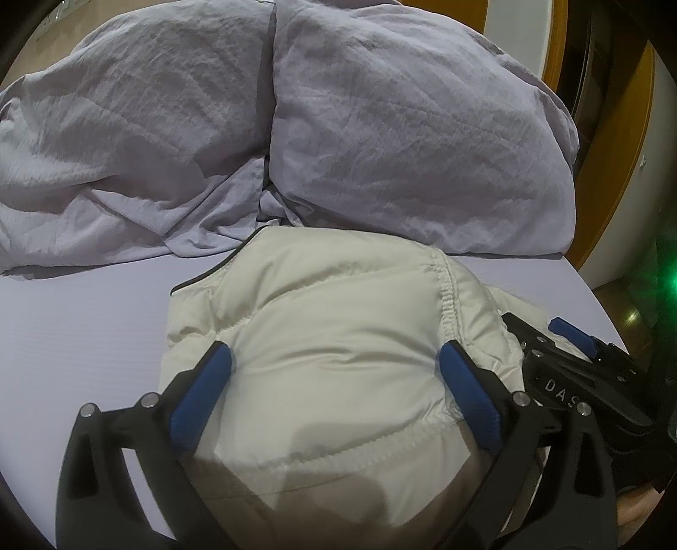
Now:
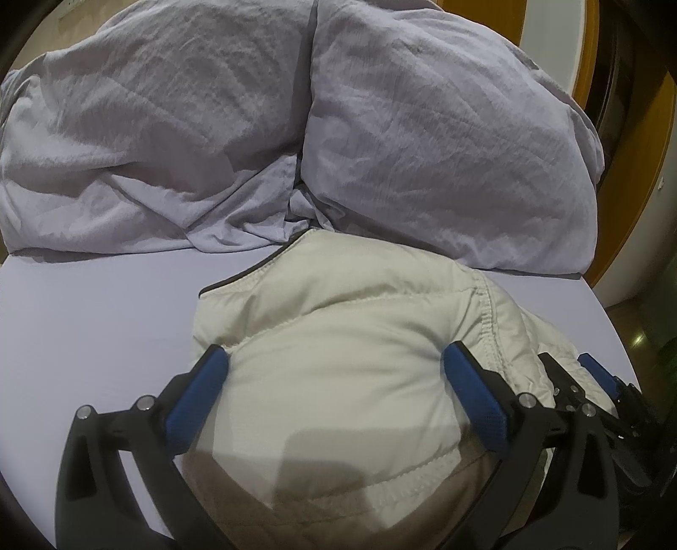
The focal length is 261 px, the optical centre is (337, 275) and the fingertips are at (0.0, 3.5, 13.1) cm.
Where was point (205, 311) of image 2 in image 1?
[177, 308]
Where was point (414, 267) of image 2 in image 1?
[364, 249]
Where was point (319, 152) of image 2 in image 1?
[284, 152]
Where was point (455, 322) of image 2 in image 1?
[407, 299]
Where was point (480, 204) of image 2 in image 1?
[445, 189]
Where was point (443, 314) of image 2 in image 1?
[393, 291]
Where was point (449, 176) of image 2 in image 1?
[411, 165]
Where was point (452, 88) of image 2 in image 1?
[408, 79]
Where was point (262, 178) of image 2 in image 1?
[232, 182]
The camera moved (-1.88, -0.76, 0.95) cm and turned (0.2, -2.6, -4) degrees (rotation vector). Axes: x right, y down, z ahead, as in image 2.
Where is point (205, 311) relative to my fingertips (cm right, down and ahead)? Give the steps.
In image 1: (177, 308)
Lens distortion: too large to triangulate
Estimated depth ≈ 12.5 cm
Right of the camera ≈ -7.0 cm
Down from the camera ≈ 1.9 cm
From the fingertips = (right, down, depth) - fingertips = (-7.0, 1.9, 12.5) - (0.0, 3.5, 13.1) = (-7.0, -1.6, -0.6) cm
Between the fingers? no
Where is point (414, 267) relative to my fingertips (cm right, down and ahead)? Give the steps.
In image 1: (364, 249)
Lens distortion: too large to triangulate
Estimated depth ≈ 12.7 cm
Right of the camera ≈ 3.9 cm
Down from the camera ≈ -0.4 cm
From the fingertips = (right, down, depth) - fingertips = (3.9, -0.4, 12.7) - (0.0, 3.5, 13.1) = (3.9, -3.9, -0.4) cm
Between the fingers? no
